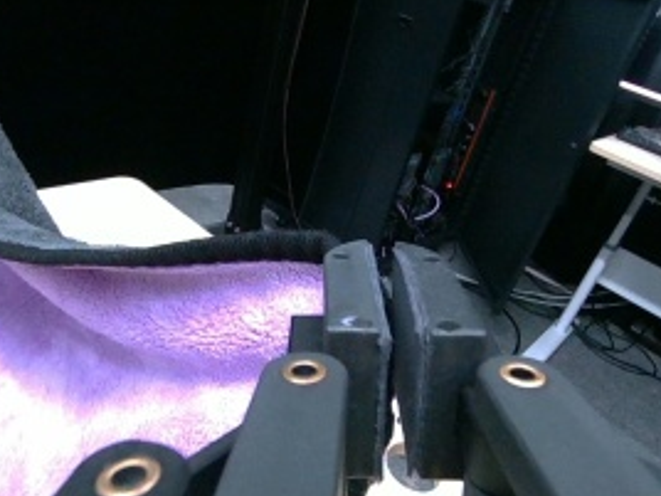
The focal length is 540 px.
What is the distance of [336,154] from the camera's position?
5.840 ft

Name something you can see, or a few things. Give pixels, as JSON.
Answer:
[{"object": "purple towel", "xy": [77, 359]}]

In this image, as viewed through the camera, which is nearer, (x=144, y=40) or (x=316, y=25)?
(x=144, y=40)

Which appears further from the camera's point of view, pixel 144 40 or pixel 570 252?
pixel 570 252

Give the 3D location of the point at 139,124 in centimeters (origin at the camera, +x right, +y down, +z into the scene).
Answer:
(-58.7, -37.9, 163.9)

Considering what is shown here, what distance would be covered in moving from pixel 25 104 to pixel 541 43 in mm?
1591

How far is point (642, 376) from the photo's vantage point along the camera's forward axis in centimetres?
194.8

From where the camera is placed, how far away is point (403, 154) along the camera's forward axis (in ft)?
5.401

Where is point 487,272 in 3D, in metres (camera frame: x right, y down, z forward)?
(0.563, 0.089, 1.934)

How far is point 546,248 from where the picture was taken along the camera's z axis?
229.5 cm

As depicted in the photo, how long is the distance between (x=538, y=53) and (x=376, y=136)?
0.657 meters

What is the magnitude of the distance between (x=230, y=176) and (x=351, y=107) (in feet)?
1.953

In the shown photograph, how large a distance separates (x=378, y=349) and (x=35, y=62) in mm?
1525

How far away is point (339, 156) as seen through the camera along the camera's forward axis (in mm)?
1779

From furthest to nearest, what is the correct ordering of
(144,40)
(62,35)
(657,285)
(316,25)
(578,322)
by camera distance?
(578,322) → (657,285) → (316,25) → (144,40) → (62,35)

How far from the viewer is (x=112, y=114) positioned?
1555mm

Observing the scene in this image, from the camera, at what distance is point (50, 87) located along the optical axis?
4.529 feet

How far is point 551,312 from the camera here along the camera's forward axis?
2188 millimetres
